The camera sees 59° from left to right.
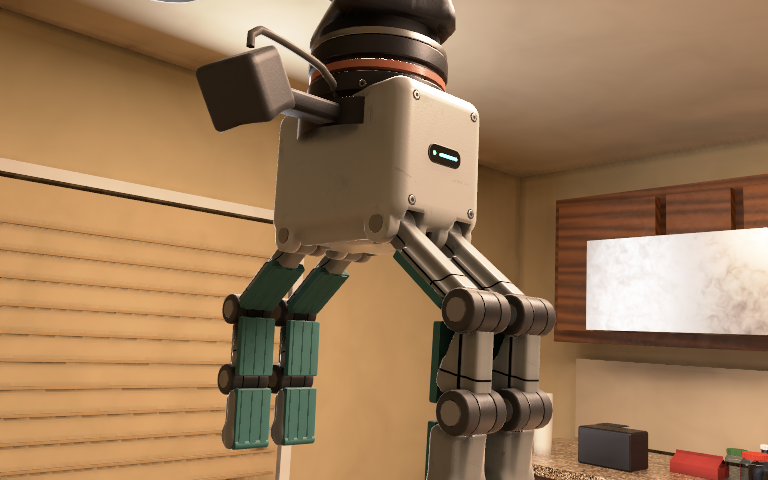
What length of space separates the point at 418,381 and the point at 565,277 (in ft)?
3.599

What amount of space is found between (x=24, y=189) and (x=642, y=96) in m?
2.753

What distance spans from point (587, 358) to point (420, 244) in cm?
442.8

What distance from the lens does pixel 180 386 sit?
3.005 m

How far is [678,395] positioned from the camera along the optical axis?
3875mm

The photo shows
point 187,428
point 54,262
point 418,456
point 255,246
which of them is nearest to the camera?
point 54,262

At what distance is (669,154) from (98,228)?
3.275 m

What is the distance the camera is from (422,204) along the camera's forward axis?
266 millimetres

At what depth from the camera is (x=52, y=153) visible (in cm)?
278.6

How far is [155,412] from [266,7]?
173.5 cm

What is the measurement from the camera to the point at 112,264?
2847 mm

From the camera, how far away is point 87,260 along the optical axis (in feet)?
9.117

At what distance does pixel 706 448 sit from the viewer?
3.728m

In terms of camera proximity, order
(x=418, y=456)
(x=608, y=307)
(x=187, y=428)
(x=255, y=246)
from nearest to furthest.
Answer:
(x=187, y=428), (x=255, y=246), (x=608, y=307), (x=418, y=456)

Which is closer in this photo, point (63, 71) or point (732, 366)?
point (63, 71)

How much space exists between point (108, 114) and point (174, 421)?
1364 mm

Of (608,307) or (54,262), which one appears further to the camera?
(608,307)

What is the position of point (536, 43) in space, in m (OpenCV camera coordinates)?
(0.617, -0.796, 2.766)

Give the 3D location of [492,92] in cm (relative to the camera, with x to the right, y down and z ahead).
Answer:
(52.9, -72.0, 333.3)

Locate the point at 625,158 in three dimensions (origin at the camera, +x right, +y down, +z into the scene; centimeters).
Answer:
(154.3, -52.1, 436.5)

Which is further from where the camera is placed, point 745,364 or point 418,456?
point 418,456

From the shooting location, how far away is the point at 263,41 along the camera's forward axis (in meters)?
2.882

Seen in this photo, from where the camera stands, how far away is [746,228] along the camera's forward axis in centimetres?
344.4
